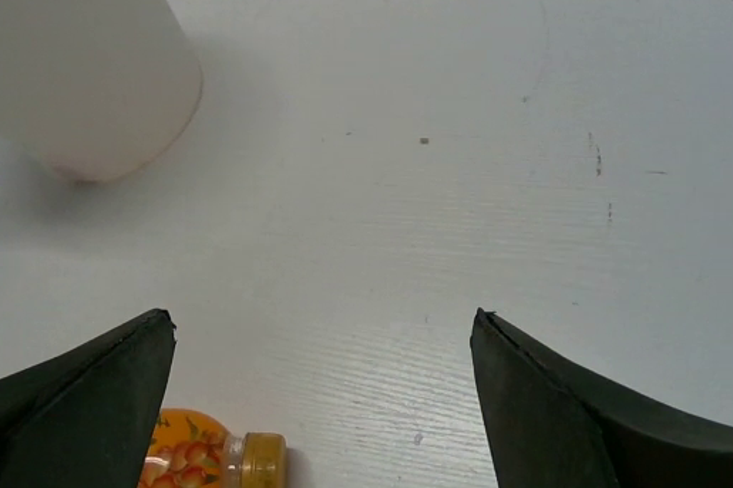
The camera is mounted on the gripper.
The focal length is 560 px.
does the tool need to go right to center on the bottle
Nope
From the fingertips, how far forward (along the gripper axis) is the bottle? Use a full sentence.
To be level with the bottle, the gripper must still advance 0.3 in.
